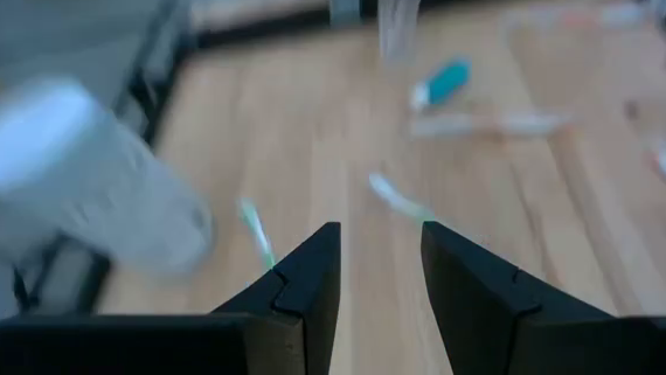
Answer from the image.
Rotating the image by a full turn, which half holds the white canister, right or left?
Left.

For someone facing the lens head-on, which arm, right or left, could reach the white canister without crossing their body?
Right.

